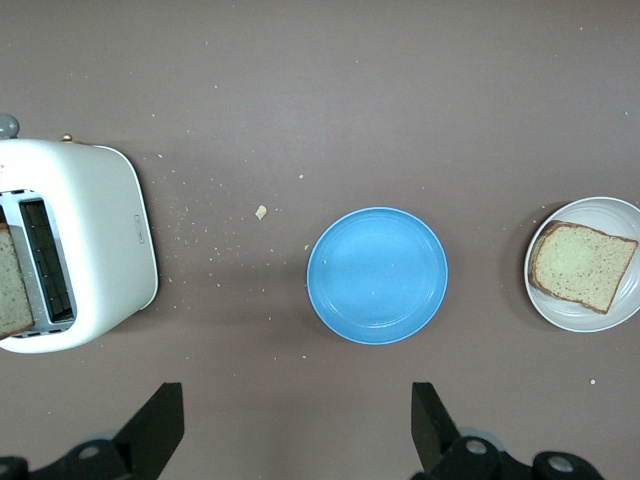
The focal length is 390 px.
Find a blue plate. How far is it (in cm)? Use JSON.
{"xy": [376, 272], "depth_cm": 56.3}
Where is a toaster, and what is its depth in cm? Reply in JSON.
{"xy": [72, 204], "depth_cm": 38.6}
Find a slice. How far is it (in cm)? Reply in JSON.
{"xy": [578, 264], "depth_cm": 55.3}
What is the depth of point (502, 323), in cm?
58.6
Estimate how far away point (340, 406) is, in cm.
60.1
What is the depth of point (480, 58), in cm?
52.2
